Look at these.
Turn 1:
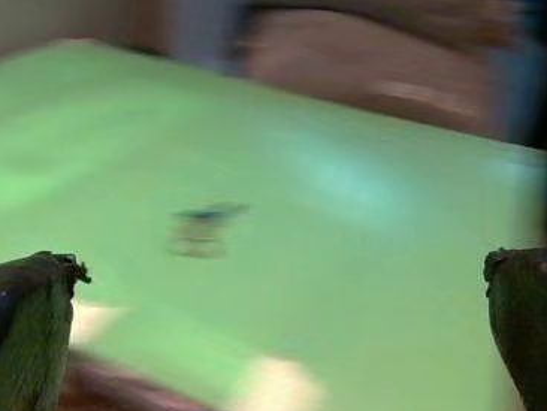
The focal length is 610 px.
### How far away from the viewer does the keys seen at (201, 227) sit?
About 45.3 centimetres

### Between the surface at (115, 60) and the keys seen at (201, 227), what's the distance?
About 43.3 centimetres

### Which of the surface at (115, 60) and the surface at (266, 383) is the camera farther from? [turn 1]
The surface at (115, 60)

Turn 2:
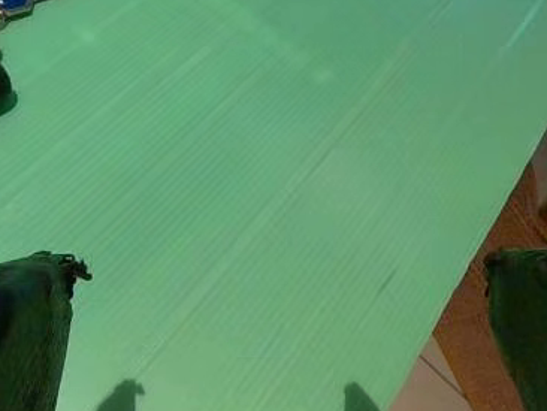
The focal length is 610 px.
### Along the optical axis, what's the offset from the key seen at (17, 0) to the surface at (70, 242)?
About -5.1 centimetres

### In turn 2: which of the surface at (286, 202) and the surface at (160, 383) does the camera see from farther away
The surface at (286, 202)

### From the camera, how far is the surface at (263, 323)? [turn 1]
About 37.5 centimetres

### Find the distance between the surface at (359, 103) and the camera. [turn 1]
About 90.7 centimetres

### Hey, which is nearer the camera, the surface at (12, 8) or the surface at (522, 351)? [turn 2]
The surface at (522, 351)

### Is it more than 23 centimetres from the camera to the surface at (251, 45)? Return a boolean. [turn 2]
True

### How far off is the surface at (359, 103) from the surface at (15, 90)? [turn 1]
About 47.8 centimetres

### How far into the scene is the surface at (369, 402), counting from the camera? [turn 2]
About 20.6 centimetres

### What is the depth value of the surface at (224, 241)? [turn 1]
About 44.2 centimetres

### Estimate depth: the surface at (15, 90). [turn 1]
About 70.3 centimetres

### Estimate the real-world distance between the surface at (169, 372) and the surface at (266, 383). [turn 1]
About 5.4 centimetres

